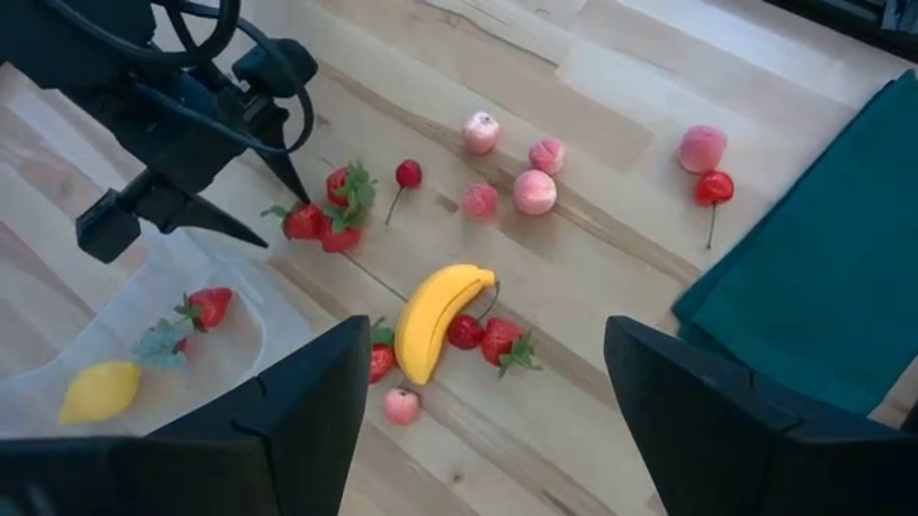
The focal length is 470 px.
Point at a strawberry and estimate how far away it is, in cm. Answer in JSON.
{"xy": [205, 306], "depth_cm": 38.6}
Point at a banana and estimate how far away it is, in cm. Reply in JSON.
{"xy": [456, 281], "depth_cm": 33.6}
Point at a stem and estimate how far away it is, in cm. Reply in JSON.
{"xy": [492, 303], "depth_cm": 35.5}
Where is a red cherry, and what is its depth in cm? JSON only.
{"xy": [715, 181], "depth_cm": 32.7}
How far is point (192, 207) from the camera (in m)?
0.299
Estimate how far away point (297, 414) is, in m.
0.064
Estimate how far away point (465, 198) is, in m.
0.357
